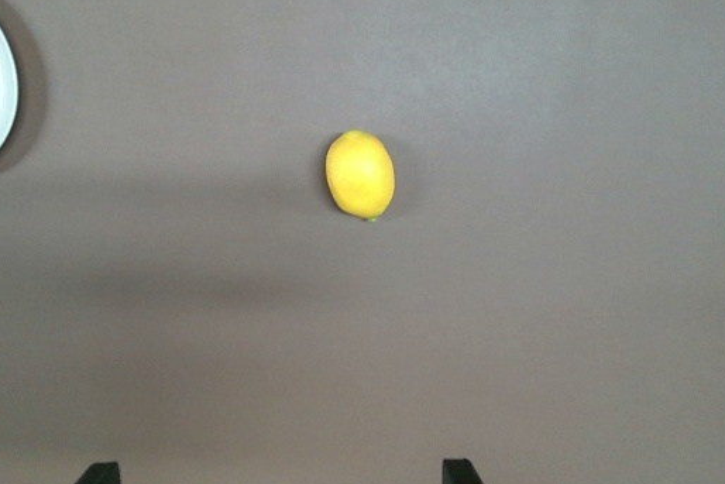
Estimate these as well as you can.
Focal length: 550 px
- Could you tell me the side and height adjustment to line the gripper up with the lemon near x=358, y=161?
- Right by 2.0 in, up by 4.6 in.
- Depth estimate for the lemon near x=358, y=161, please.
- 19.7 in.
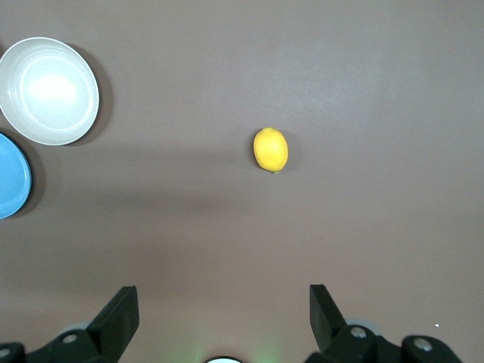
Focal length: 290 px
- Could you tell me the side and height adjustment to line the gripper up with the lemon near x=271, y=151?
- Right by 2.5 in, up by 2.9 in.
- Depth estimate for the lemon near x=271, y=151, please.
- 21.1 in.
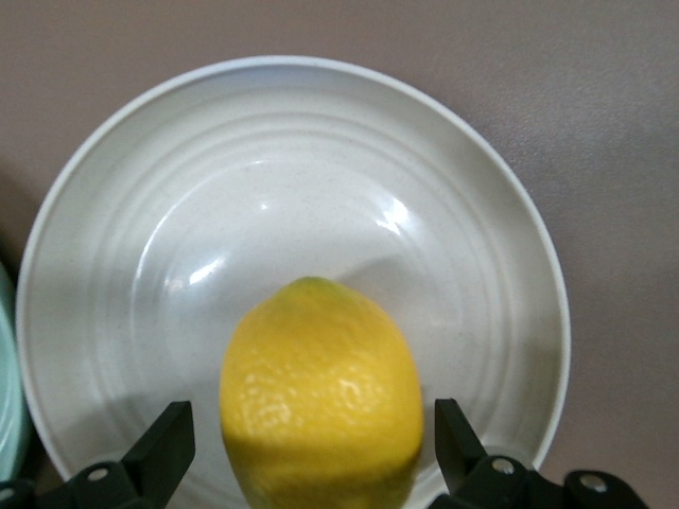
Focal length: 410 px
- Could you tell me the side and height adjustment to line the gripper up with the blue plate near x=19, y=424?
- Left by 4.7 in, down by 0.3 in.
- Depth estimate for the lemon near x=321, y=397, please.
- 4.1 in.
